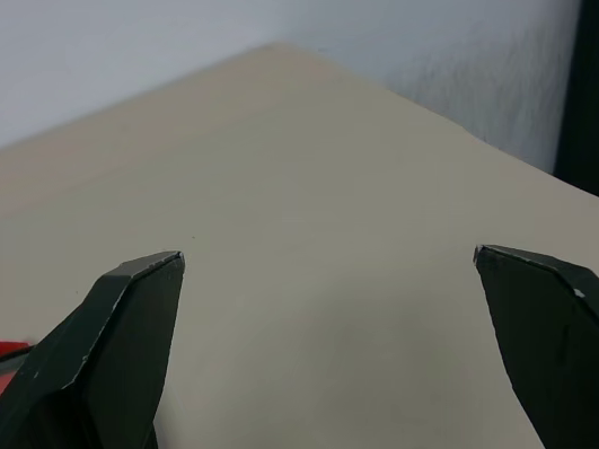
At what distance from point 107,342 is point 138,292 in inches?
0.48

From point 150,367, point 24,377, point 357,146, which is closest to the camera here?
point 24,377

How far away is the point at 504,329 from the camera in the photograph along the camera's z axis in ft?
0.308

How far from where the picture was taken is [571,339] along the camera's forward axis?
0.074 metres

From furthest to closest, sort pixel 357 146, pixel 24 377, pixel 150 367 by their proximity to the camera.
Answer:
pixel 357 146, pixel 150 367, pixel 24 377

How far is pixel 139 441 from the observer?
0.073 meters

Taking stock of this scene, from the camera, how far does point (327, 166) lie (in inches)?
14.16

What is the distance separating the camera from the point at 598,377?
0.068 metres

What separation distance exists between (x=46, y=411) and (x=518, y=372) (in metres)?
0.082

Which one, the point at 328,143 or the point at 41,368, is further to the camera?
the point at 328,143

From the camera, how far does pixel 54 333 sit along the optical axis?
0.063 metres

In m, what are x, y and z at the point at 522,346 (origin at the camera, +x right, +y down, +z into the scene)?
(0.043, 0.023, 0.087)

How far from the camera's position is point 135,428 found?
72mm

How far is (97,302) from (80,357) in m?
0.011

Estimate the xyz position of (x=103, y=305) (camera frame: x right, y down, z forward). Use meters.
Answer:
(-0.031, 0.013, 0.068)

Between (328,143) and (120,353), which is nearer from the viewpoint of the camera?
(120,353)

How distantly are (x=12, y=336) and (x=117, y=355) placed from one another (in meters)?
0.272

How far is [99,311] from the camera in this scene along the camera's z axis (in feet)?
0.220

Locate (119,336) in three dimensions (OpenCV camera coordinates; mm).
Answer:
(-27, 17, 66)

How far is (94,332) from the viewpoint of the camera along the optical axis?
6.3cm

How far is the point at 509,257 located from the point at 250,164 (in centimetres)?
31.3

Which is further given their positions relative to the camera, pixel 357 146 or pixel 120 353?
pixel 357 146
